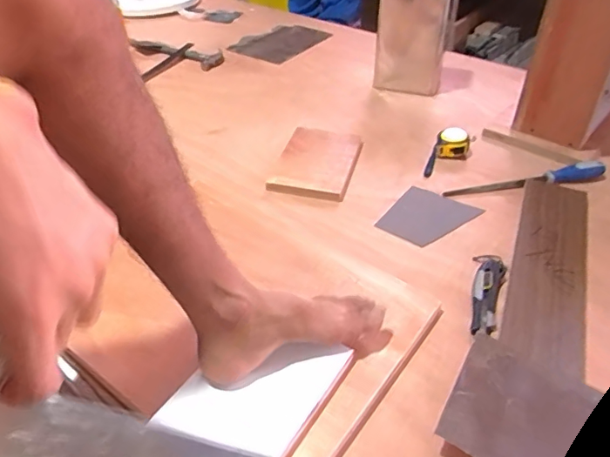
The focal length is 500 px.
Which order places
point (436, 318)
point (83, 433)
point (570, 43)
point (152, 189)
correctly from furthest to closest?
1. point (570, 43)
2. point (436, 318)
3. point (152, 189)
4. point (83, 433)

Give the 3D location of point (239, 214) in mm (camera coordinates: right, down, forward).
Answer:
(-109, -23, 829)

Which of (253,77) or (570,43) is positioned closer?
(570,43)

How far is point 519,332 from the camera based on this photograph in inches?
26.43

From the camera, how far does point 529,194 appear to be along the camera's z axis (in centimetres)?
88.1

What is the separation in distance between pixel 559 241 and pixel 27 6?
739mm

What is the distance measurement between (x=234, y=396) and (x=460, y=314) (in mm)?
325

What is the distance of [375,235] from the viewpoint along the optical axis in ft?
2.759

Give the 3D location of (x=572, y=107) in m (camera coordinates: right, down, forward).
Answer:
(0.490, -0.222, 0.923)

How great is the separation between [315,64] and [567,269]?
848 millimetres

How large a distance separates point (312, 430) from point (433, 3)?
3.086ft

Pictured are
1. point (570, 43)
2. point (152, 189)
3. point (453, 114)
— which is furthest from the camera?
point (453, 114)

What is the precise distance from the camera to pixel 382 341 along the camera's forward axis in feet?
2.125

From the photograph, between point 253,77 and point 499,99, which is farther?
point 253,77

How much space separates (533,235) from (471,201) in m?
0.145

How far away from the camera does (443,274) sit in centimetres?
75.8

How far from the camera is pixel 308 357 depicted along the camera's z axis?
0.595 m

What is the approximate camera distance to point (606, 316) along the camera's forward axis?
27.33 inches

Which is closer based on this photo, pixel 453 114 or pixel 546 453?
pixel 546 453

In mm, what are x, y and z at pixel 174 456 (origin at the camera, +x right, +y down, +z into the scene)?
(-97, 169, 373)

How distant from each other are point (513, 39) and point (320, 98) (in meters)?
0.978

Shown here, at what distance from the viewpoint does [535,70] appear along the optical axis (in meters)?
0.923

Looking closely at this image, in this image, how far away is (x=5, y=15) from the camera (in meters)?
0.358
